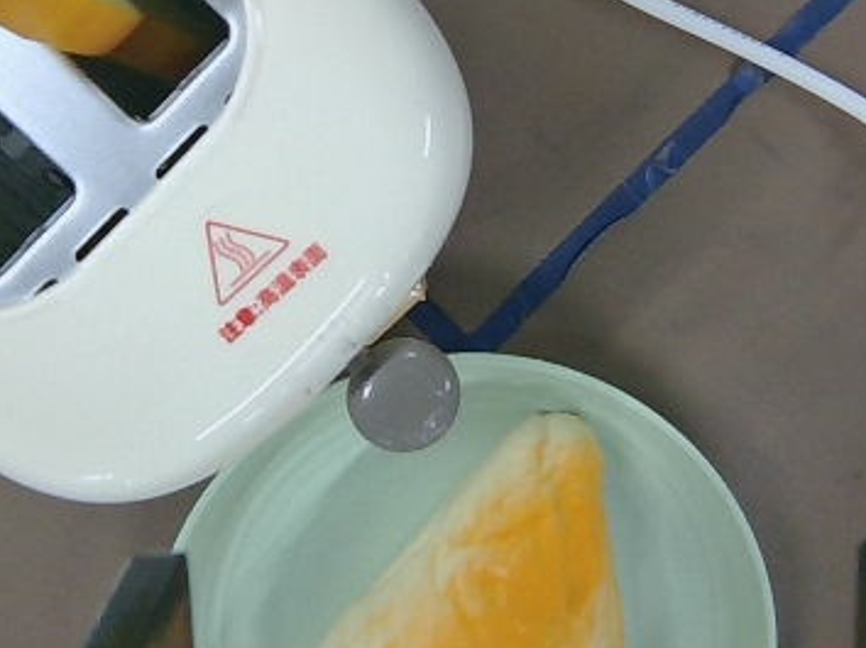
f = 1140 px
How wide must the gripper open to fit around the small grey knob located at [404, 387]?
2 centimeters
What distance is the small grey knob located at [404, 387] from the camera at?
24 centimeters
